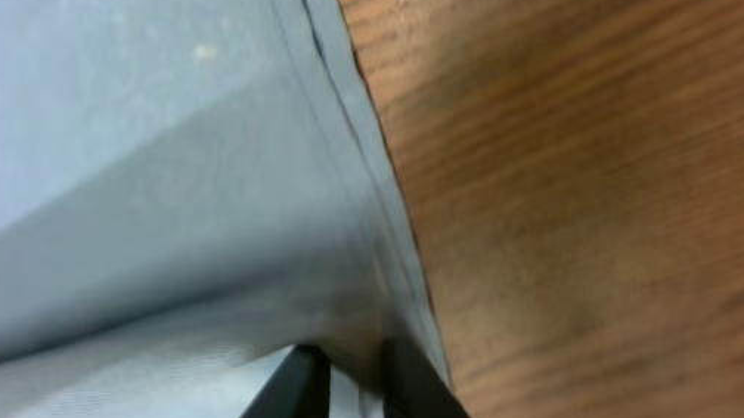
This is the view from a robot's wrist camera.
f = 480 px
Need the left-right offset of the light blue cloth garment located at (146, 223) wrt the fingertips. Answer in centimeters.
left: 7.6 cm
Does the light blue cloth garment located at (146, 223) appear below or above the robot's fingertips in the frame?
above
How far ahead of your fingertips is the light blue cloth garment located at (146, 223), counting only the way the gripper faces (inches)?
approx. 3.1 in
